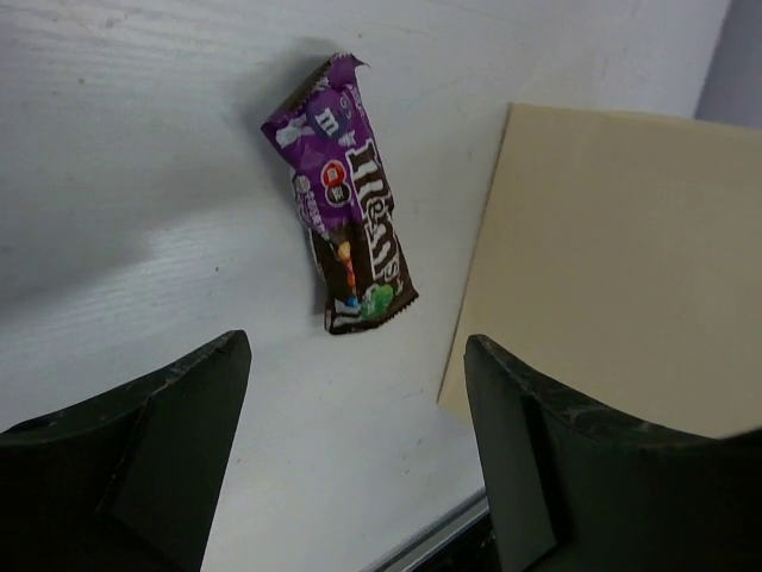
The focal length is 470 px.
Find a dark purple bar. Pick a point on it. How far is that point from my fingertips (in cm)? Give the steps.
Where the fingertips would meet: at (355, 343), depth ≈ 14.9 cm
Dark purple bar: at (350, 231), depth ≈ 20.5 cm
Forward = object depth − fingertip depth = 20.5 − 14.9 = 5.6 cm
Right of the fingertips ≈ -0.4 cm
Down from the fingertips ≈ -4.2 cm
Total distance = √(forward² + right² + down²) = √(5.6² + (-0.4)² + (-4.2)²) = 7.0 cm
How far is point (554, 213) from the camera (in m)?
0.258
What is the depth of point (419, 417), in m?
0.335
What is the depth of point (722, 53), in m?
0.457
